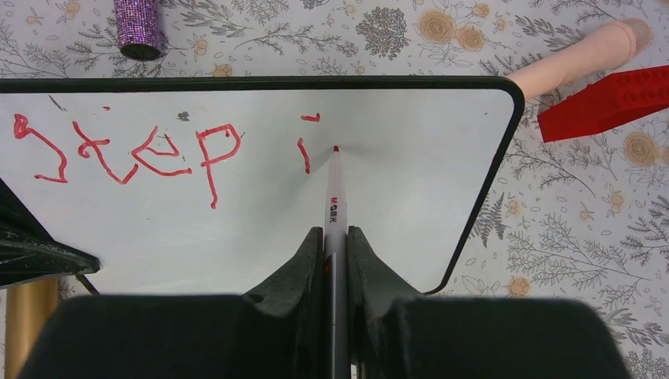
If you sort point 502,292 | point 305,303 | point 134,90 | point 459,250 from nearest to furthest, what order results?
point 305,303
point 134,90
point 459,250
point 502,292

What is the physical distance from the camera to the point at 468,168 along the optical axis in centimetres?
20.4

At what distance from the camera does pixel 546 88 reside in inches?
13.69

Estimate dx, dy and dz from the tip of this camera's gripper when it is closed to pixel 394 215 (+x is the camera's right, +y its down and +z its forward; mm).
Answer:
(39, -4, 81)

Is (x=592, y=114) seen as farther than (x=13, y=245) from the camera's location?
Yes

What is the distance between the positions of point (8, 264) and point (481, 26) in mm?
474

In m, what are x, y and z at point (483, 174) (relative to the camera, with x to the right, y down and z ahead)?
(0.089, -0.011, 0.208)

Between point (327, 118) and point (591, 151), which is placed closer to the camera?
point (327, 118)

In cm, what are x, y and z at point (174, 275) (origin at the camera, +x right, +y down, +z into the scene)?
(-12.9, 6.5, 26.8)

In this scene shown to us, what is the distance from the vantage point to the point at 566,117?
33.0cm

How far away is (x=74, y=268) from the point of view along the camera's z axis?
0.789 feet

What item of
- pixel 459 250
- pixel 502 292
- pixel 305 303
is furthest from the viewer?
pixel 502 292

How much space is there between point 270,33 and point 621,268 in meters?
0.44

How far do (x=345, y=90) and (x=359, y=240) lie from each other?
8.2 centimetres

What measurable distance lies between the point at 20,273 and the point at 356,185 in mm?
238

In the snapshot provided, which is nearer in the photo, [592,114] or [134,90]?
[134,90]

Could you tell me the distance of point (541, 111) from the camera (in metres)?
0.37

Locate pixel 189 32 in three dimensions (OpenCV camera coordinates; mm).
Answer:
(-156, -170, 357)

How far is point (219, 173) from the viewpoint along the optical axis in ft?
0.66

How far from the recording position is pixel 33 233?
8.79 inches

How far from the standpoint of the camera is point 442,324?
0.107 ft

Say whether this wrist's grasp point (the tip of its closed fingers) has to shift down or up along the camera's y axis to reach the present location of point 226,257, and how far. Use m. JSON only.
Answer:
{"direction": "down", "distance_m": 0.030}

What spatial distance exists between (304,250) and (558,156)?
0.36 metres

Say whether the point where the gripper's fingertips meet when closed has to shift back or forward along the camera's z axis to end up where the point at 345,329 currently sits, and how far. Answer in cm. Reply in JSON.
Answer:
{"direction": "back", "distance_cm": 5.5}

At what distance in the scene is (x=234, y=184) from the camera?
0.683 ft

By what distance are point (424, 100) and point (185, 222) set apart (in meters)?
0.17

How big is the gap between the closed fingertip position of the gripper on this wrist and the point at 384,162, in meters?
0.07
